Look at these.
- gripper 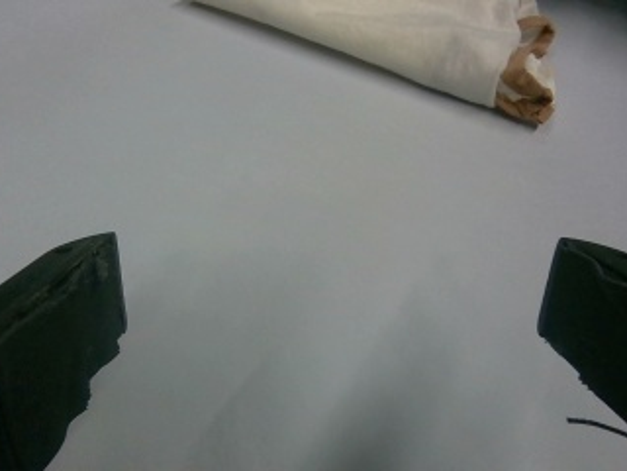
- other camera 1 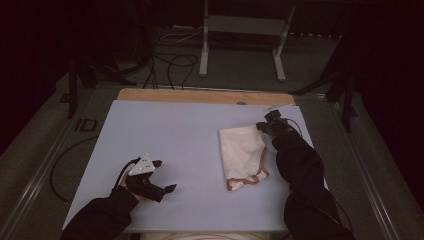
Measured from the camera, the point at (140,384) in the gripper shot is 12.7 cm away.
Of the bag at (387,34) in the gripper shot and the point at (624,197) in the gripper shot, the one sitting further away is the bag at (387,34) in the gripper shot.
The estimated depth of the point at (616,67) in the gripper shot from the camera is 28.7 cm.
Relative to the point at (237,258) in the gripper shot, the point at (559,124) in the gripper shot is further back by 7.9 cm.
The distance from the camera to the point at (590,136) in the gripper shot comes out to 23.4 cm.
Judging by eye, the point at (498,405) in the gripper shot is 13.6 cm from the camera.
